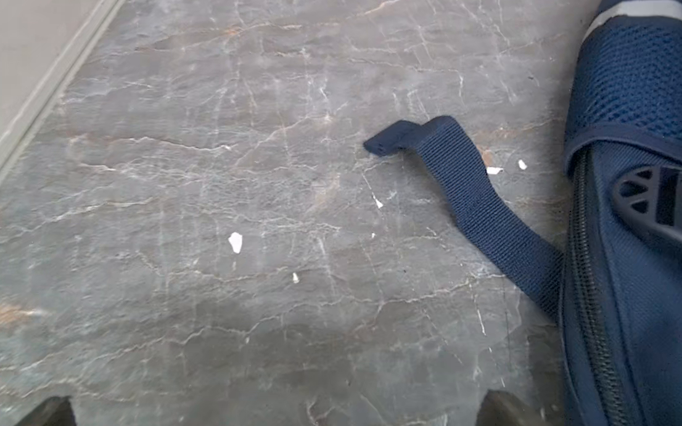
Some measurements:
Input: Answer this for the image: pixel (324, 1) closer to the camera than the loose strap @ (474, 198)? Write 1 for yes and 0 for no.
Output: 0
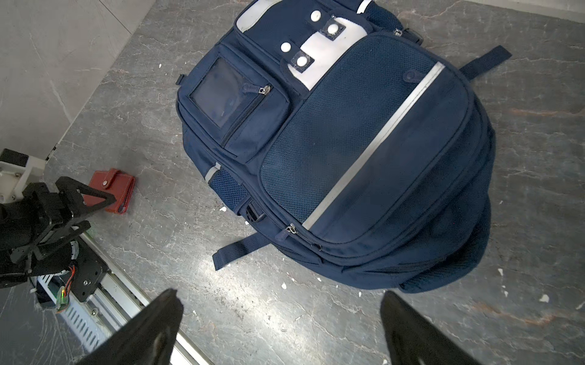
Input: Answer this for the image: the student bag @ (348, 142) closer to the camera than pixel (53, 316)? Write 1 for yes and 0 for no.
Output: 1
